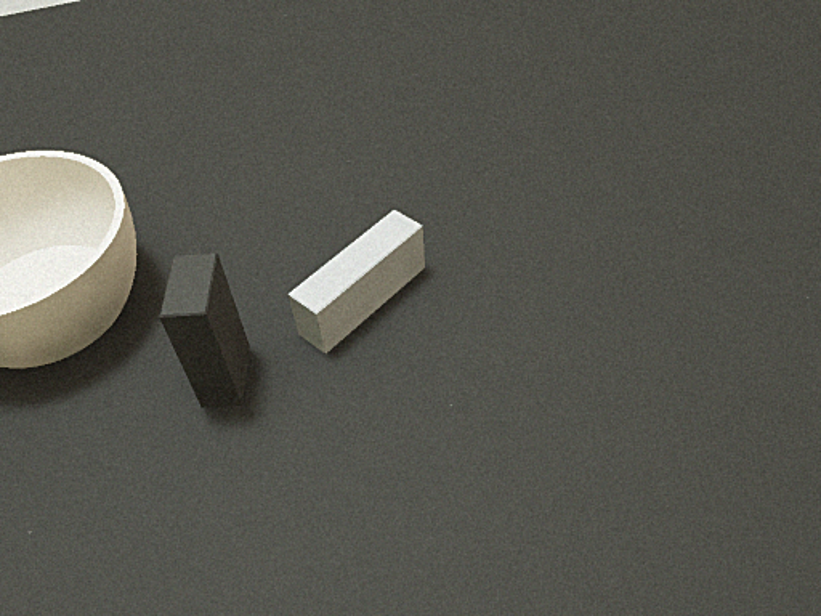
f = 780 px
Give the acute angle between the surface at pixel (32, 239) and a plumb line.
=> ~30°
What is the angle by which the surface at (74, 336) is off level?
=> ~69°
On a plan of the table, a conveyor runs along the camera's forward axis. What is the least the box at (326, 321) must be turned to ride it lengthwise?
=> ~45°
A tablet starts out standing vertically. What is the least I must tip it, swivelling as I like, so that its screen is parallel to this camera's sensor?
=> ~49°
